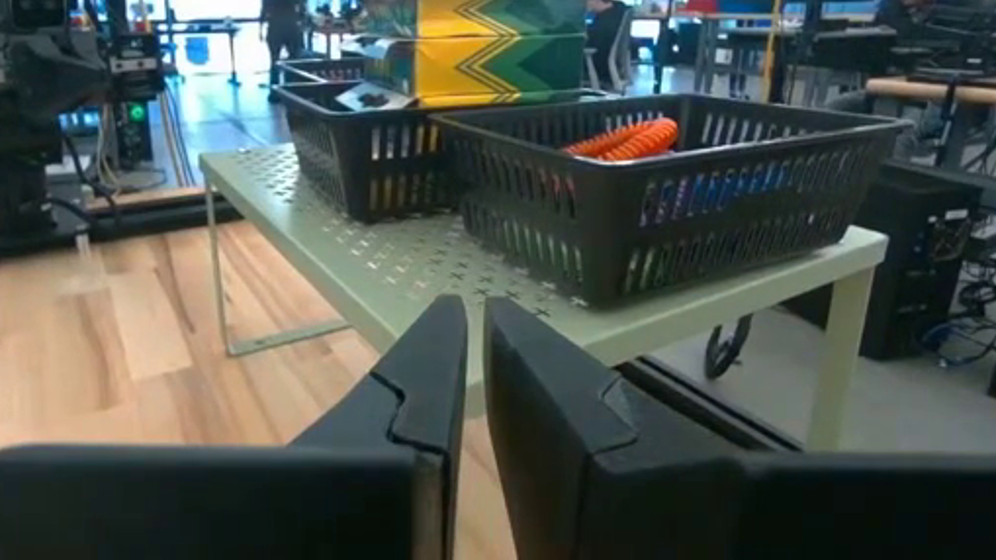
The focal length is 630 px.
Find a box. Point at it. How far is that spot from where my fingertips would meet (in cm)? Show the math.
Where the fingertips would meet: pixel (483, 320), depth ~ 10.9 cm
Box: pixel (415, 8), depth ~ 28.8 cm
Ahead = object depth - fingertip depth = 28.8 - 10.9 = 17.9 cm
Right of the fingertips ~ -1.3 cm
Down from the fingertips ~ -11.1 cm
Distance = sqrt(ahead**2 + right**2 + down**2) = sqrt(17.9**2 + (-1.3)**2 + (-11.1)**2) = 21.1 cm
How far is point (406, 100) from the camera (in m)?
0.30
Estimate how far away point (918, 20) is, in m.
2.52
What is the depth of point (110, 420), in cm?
39.8
